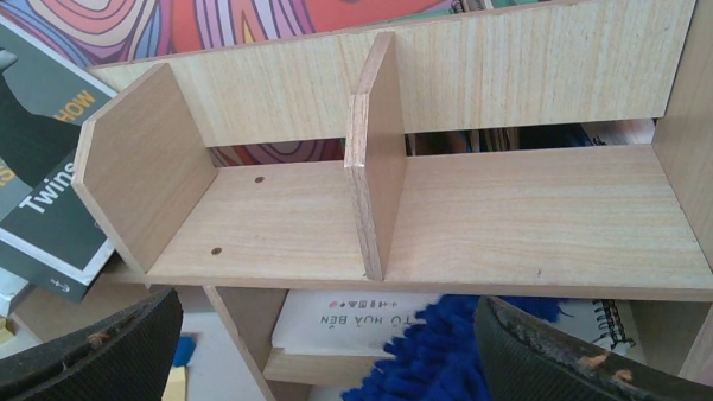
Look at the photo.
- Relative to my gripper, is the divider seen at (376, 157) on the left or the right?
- right
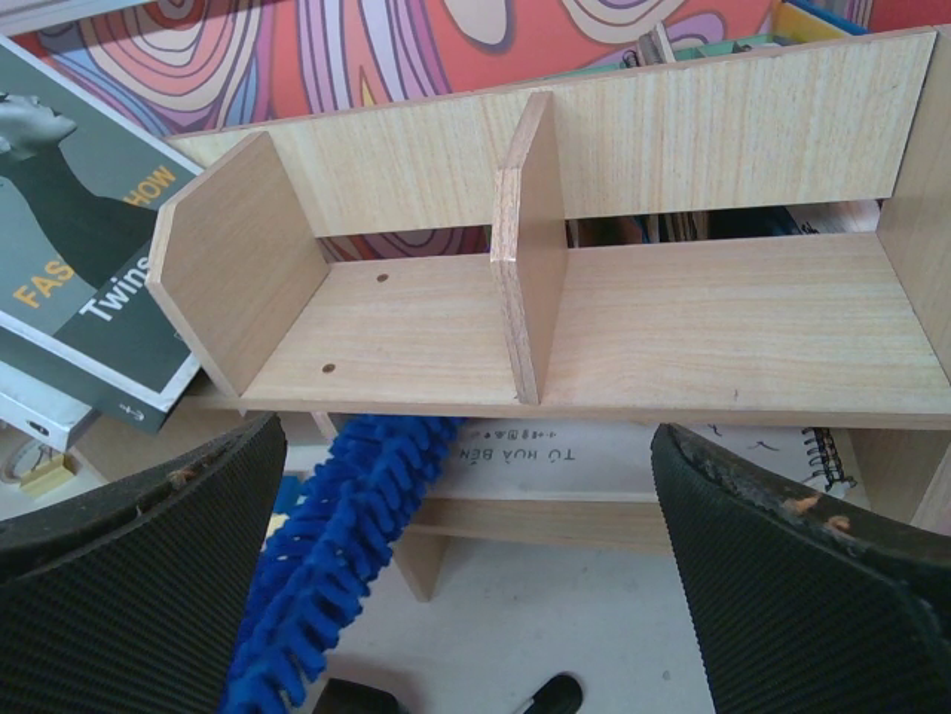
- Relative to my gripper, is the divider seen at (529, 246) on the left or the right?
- right
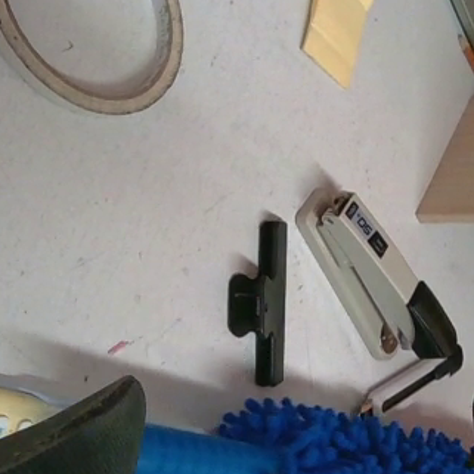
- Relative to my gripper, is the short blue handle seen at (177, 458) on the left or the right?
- left
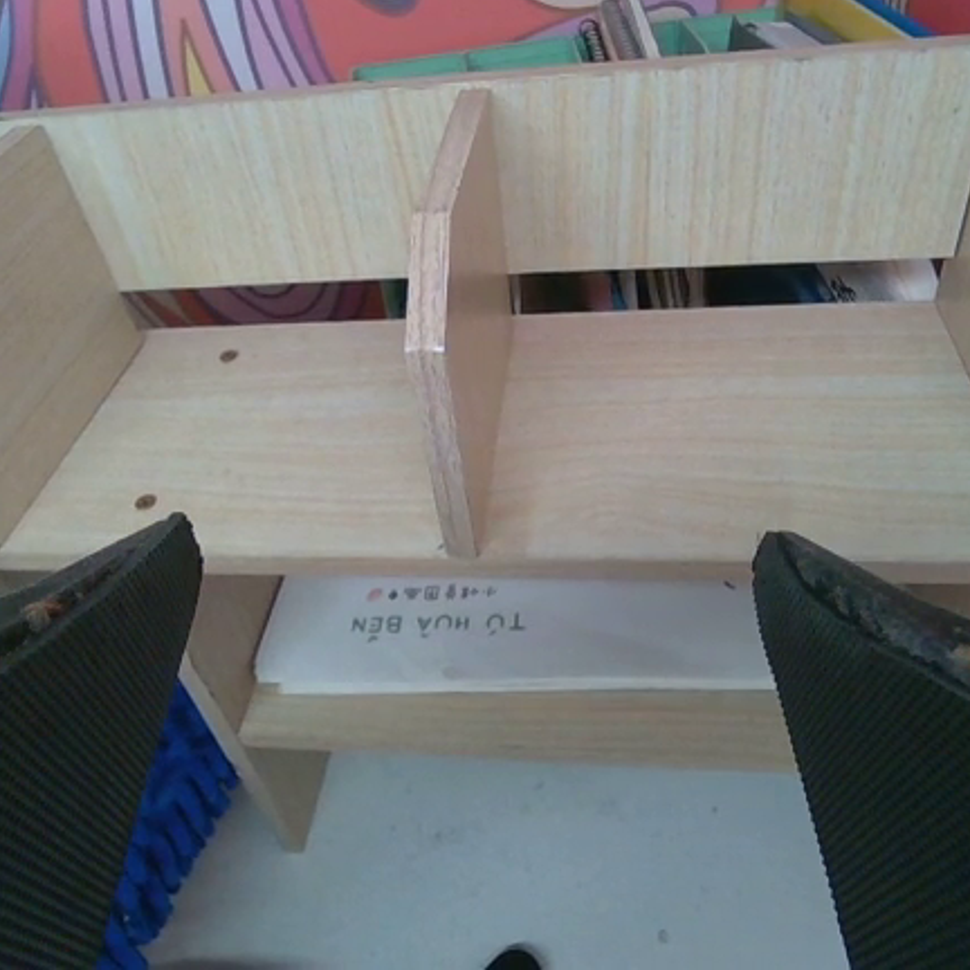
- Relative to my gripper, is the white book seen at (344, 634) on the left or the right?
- left
